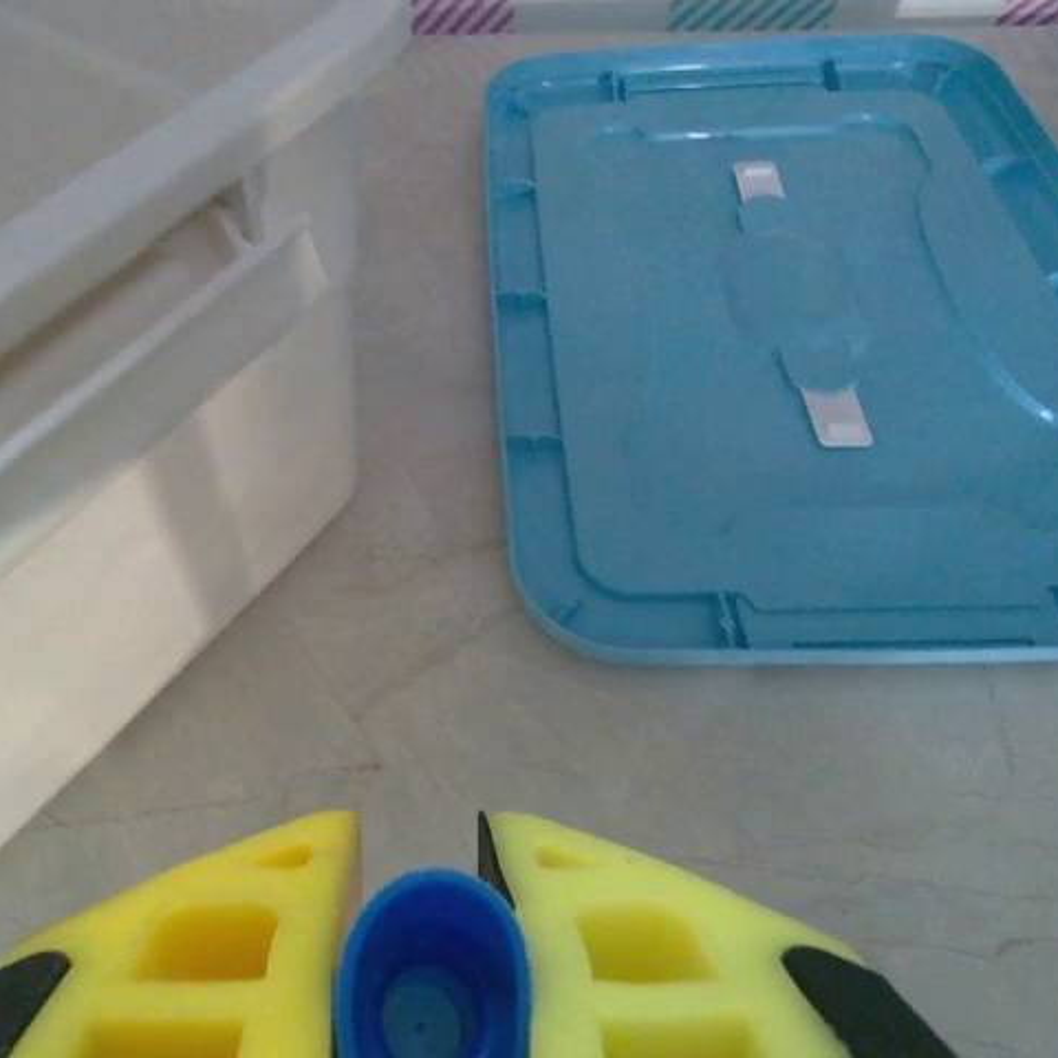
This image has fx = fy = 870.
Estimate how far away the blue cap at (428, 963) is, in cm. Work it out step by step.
Physical span: about 1.4 cm
Edges: (342, 963), (527, 963)
Span in the image = 527 - 342 = 185 px
Depth = focal length * physical span / span in the image = 870 * 1.4 / 185 = 6.6 cm
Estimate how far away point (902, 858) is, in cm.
23.6
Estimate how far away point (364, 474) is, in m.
0.32
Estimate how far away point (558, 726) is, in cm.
26.3
